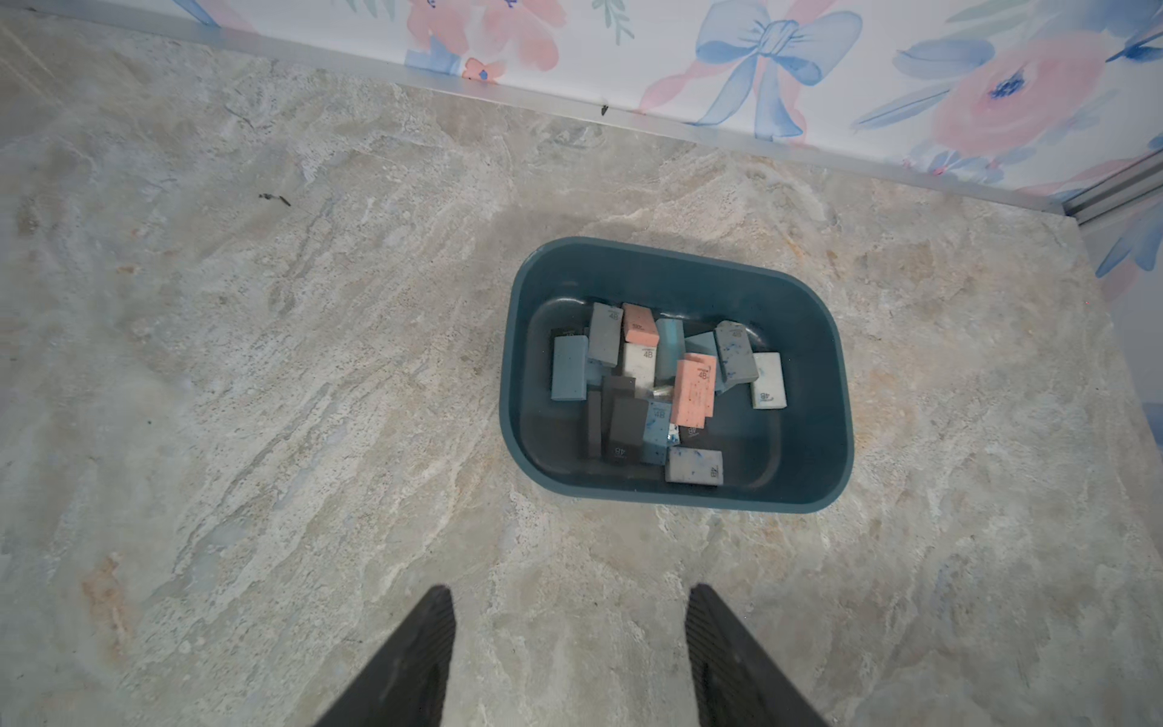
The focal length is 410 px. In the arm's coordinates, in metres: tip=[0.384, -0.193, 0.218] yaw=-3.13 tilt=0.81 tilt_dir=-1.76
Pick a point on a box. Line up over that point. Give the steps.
Box: pixel (799, 428)
Spot straight below the gripper: (516, 543)
Gap right in the image ~ 0.218 m
Gap up in the image ~ 0.077 m
Image right, in the arm's axes = (cos(yaw), sin(yaw)) = (cos(-3.13), sin(-3.13)) = (-1.000, -0.012)
Image up, in the arm's axes = (-sin(yaw), cos(yaw)) = (0.012, -1.000)
Move = gap right * image right + gap up * image up = 0.218 * (-1.000, -0.012) + 0.077 * (0.012, -1.000) = (-0.217, -0.080) m
Goal = tip + move = (0.384, -0.193) + (-0.217, -0.080) = (0.167, -0.273) m
Length of the move = sqrt((-0.217)**2 + (-0.080)**2) = 0.231 m
Already lined up (within 0.02 m)? 0.231 >= 0.02, so no
